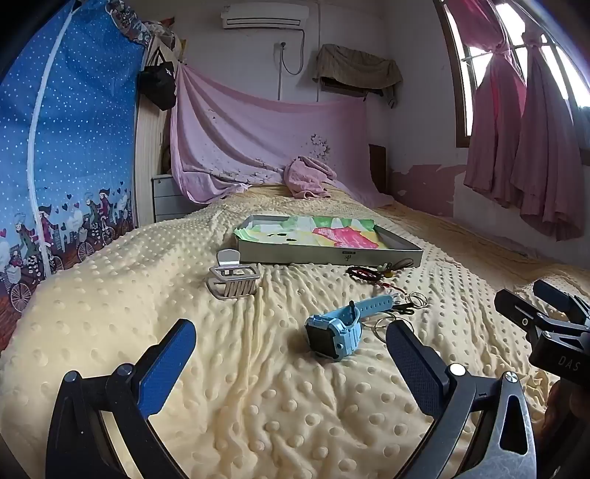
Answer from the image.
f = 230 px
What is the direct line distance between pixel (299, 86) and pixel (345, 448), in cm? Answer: 219.4 centimetres
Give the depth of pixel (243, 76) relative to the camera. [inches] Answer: 57.9 inches
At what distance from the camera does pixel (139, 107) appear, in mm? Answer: 920 millimetres
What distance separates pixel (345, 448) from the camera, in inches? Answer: 4.2 inches
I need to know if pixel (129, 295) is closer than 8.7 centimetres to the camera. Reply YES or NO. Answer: NO
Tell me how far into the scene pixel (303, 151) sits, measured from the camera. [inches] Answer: 67.4 inches
